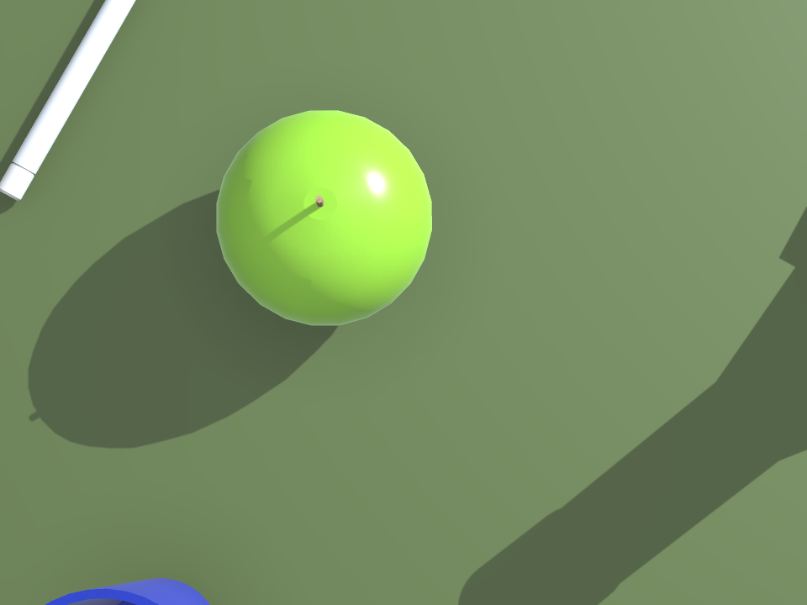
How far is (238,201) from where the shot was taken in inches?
19.25

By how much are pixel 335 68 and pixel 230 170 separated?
3.23 inches

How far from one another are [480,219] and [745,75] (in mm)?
123

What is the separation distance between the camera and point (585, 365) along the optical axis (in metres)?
0.550

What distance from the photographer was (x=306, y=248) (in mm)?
479

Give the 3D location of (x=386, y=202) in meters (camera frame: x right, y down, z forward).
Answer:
(-0.006, -0.035, 0.484)

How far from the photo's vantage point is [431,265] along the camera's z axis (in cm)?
55.2

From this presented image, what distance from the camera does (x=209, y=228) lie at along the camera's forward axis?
55.2 centimetres

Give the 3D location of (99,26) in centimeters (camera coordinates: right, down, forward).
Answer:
(-12.1, -11.0, 54.7)

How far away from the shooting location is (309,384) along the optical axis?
1.797 feet

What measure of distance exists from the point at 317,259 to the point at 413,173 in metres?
0.050

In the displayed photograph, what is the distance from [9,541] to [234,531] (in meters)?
0.088

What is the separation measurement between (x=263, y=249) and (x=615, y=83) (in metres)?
0.170

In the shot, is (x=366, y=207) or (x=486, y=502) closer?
(x=366, y=207)

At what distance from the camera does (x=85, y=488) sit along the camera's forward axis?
1.782 ft

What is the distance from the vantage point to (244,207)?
19.15 inches

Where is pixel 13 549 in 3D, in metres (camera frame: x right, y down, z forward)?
(-0.153, 0.097, 0.541)

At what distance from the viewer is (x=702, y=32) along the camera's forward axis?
0.561m

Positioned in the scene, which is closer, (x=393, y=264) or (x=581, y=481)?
(x=393, y=264)

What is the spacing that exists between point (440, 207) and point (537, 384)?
0.266 feet
